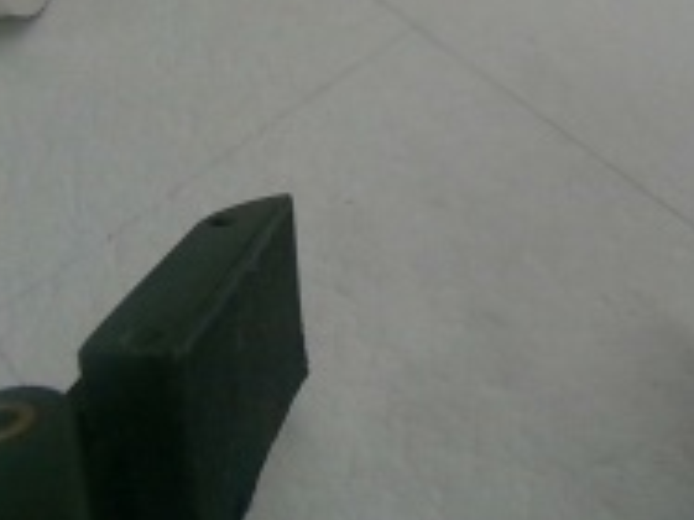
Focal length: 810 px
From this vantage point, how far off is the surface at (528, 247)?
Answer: 12.8 centimeters
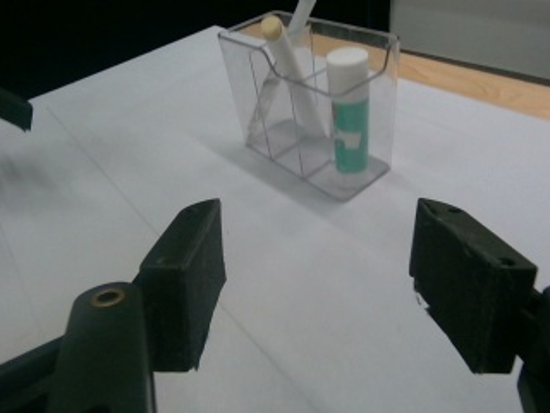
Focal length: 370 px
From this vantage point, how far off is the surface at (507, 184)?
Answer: 25.8 centimeters
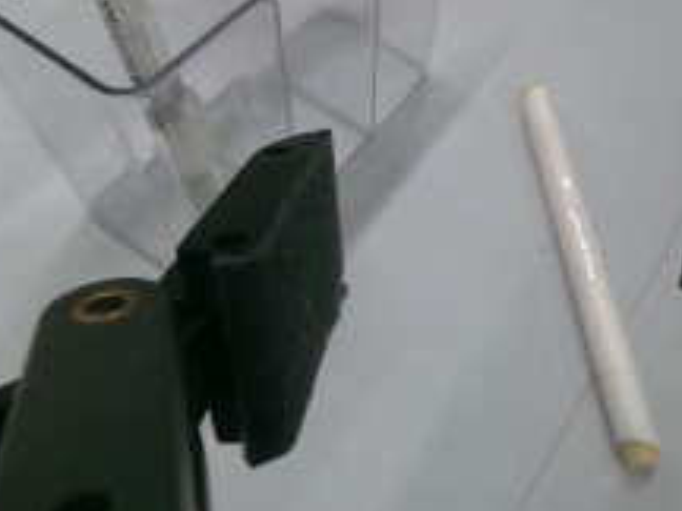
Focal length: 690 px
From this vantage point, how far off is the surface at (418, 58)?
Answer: 25.0 centimeters
